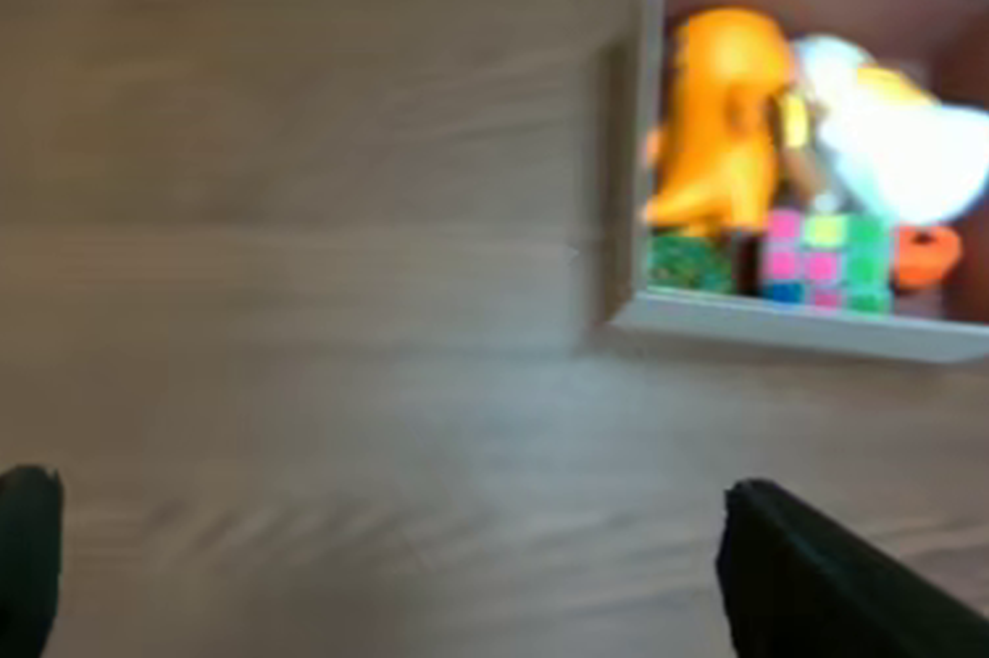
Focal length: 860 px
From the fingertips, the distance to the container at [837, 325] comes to 386 millimetres.
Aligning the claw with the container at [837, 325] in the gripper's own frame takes 214 millimetres right and 161 millimetres down.
